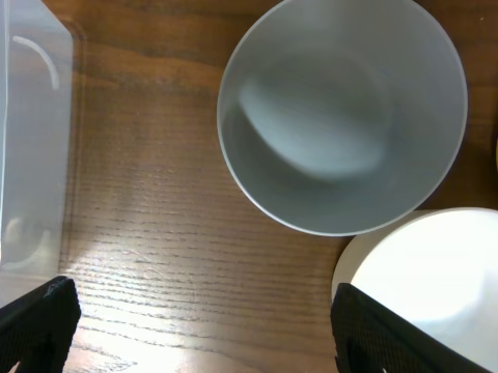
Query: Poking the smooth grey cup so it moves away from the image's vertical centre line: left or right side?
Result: left
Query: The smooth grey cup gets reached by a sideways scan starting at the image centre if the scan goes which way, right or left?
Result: right
